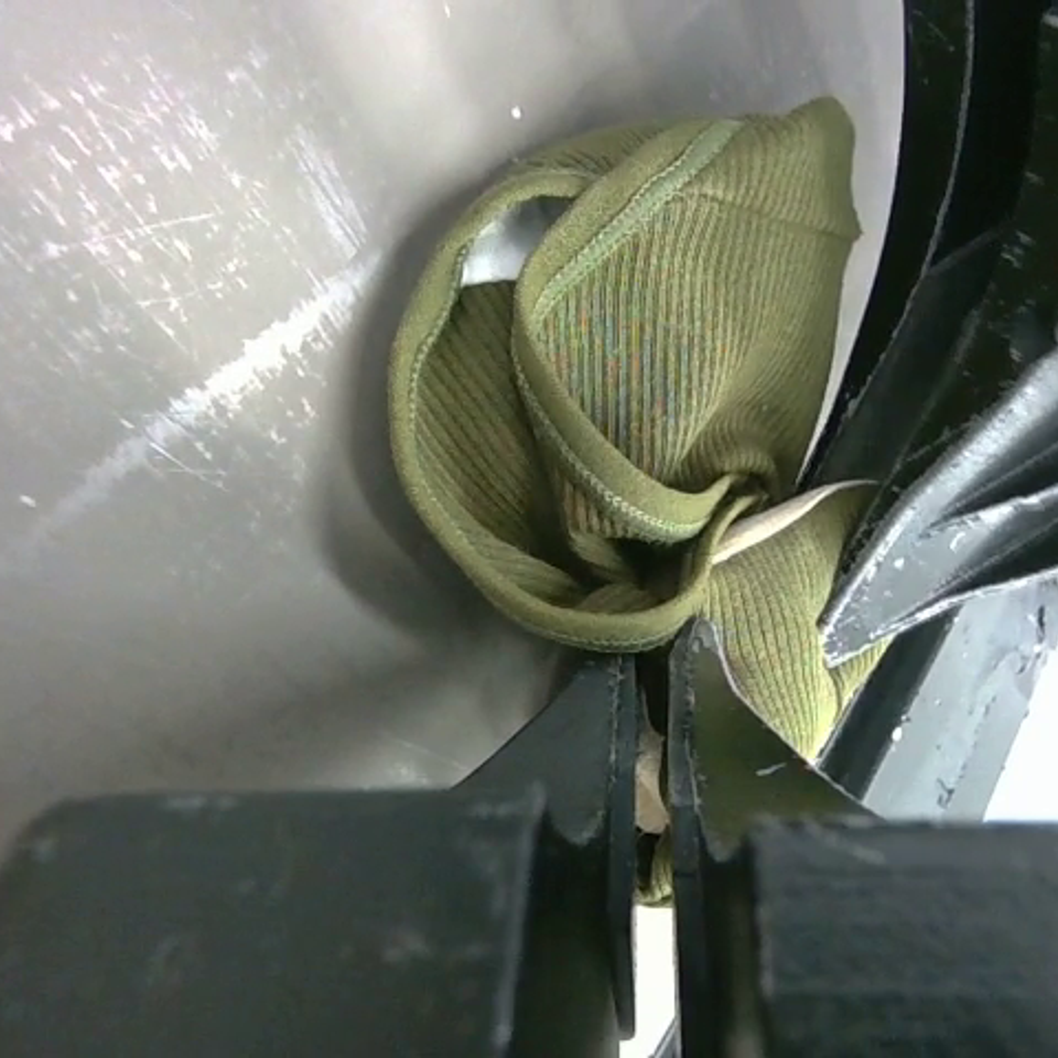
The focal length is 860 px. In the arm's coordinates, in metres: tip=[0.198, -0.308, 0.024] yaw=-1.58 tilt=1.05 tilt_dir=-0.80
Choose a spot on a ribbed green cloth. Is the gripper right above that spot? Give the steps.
Ribbed green cloth: pixel (627, 364)
Spot straight below the gripper: (596, 624)
Offset right in the image ~ -0.007 m (measured parallel to the ground, though from here the point appears right of the landing spot)
Offset up in the image ~ 0.047 m
Image right, in the arm's axes = (cos(yaw), sin(yaw)) = (cos(-1.58), sin(-1.58)) = (-0.009, -1.000)
Image up, in the arm's axes = (-sin(yaw), cos(yaw)) = (1.000, -0.009)
Move = offset right * image right + offset up * image up = -0.007 * (-0.009, -1.000) + 0.047 * (1.000, -0.009) = (0.047, 0.007) m
Target = tip + move = (0.198, -0.308) + (0.047, 0.007) = (0.245, -0.301) m
Length of the move = sqrt(0.047**2 + 0.007**2) = 0.048 m
Lined up (within 0.02 m)? 0.048 >= 0.02, so no
